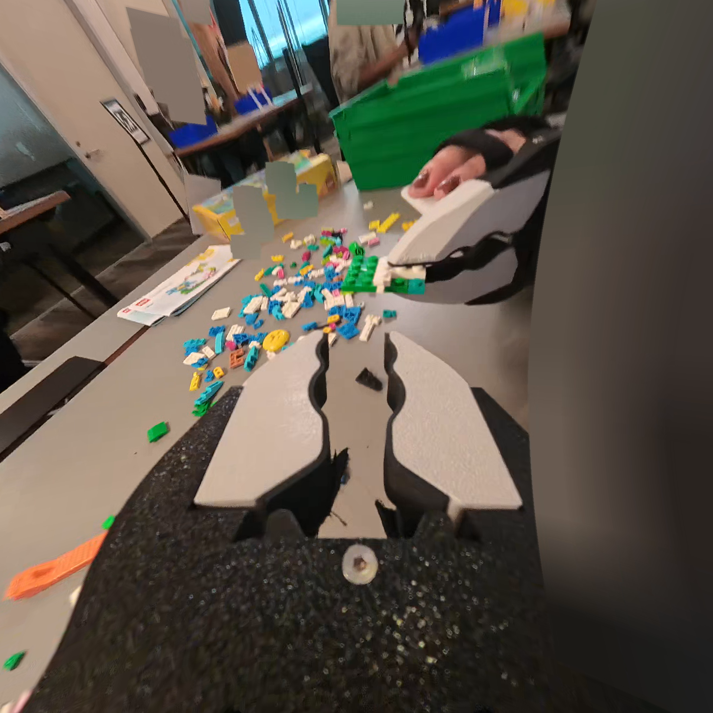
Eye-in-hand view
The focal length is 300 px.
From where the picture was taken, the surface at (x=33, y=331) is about 268 cm away.
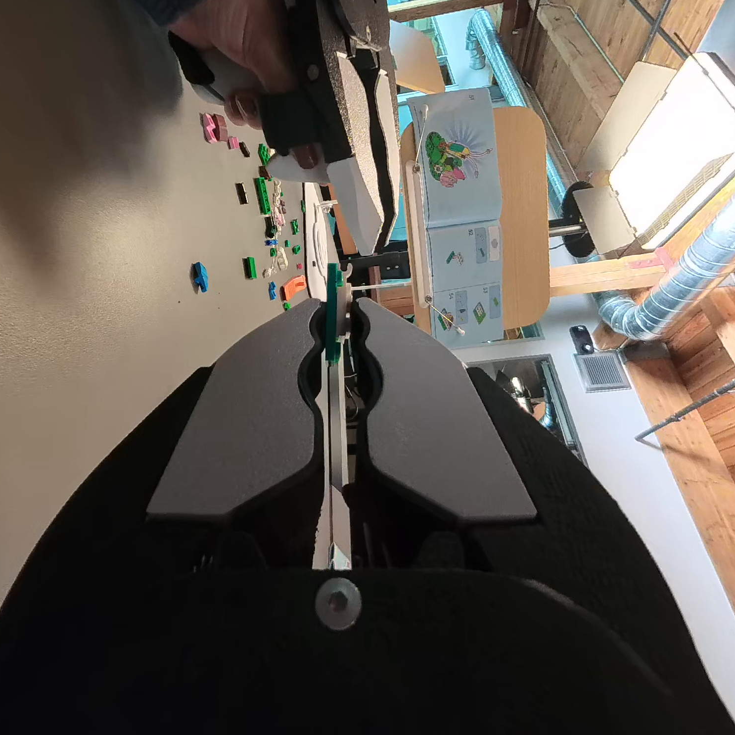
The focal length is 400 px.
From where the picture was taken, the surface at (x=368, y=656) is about 5 cm away.
